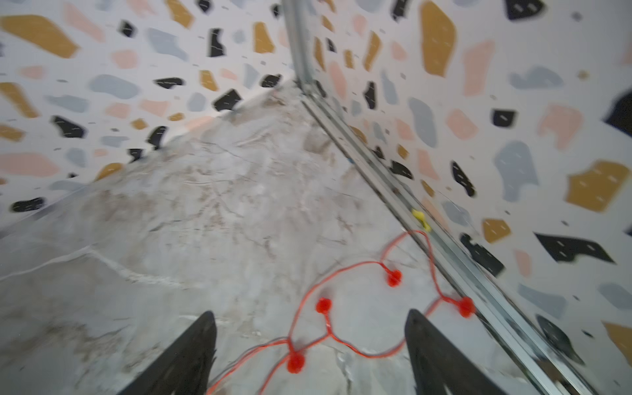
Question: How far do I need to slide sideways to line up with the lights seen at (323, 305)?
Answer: Right 0.5 inches

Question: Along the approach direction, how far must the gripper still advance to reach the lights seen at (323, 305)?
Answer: ~4.4 inches

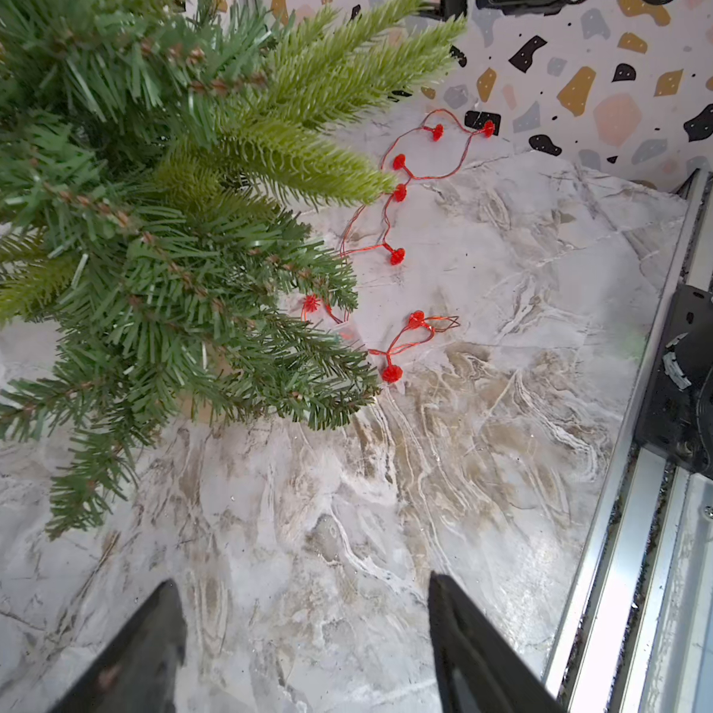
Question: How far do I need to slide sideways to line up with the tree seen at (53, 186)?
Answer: Left 3.4 inches

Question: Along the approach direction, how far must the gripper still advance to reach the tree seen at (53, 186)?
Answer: ~3.4 inches

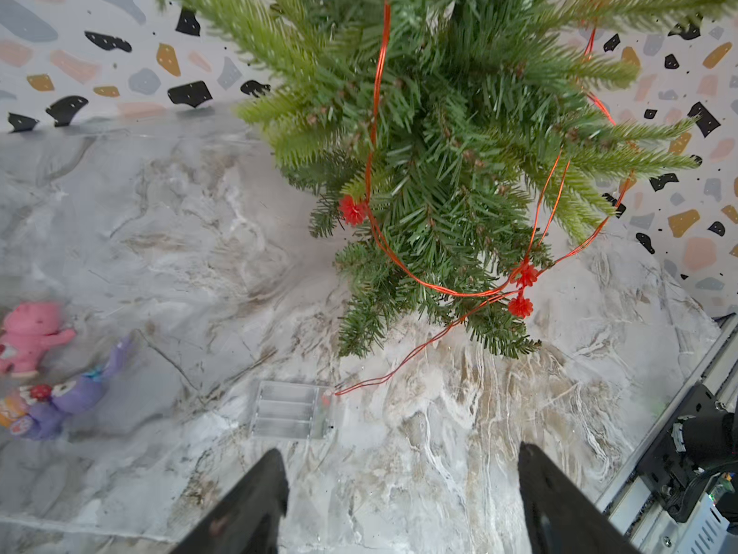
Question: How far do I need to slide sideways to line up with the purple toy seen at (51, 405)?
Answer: Left 11.6 inches

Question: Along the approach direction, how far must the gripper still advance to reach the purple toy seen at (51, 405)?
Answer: ~5.1 inches

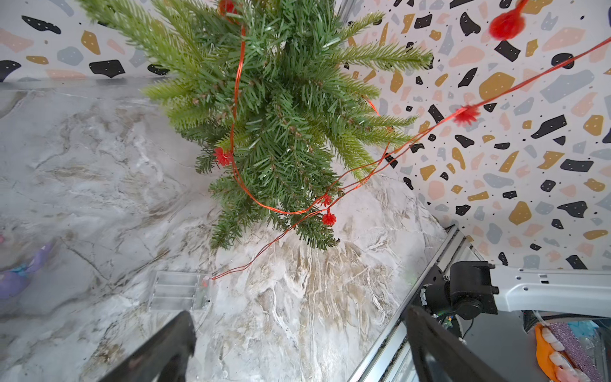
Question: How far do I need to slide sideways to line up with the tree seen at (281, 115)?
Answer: Left 0.7 inches

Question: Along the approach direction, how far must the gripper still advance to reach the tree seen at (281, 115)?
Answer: ~5.5 inches

